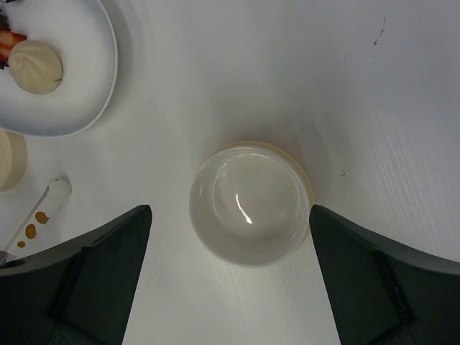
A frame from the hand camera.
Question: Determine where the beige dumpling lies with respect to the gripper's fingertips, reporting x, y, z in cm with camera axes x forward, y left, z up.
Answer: (16.1, 21.7, 13.9)

